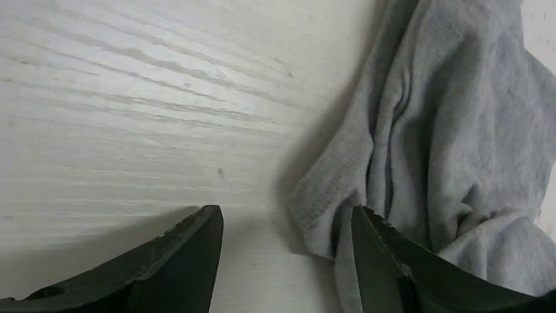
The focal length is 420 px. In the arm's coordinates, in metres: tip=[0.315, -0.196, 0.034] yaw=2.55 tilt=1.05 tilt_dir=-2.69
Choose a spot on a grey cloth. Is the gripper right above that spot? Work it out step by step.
Grey cloth: at (446, 144)
Spot straight below the gripper: (252, 210)
Gap right in the image ≈ 0.085 m
Gap up in the image ≈ 0.026 m
Image right, in the arm's axes = (cos(yaw), sin(yaw)) = (cos(2.55), sin(2.55)) = (-0.830, 0.558)
Image up, in the arm's axes = (-sin(yaw), cos(yaw)) = (-0.558, -0.830)
Move = gap right * image right + gap up * image up = 0.085 * (-0.830, 0.558) + 0.026 * (-0.558, -0.830) = (-0.085, 0.026) m
Goal = tip + move = (0.315, -0.196) + (-0.085, 0.026) = (0.230, -0.170) m
Length of the move = sqrt((-0.085)^2 + 0.026^2) = 0.089 m
Lined up (within 0.02 m)? 0.089 >= 0.02, so no
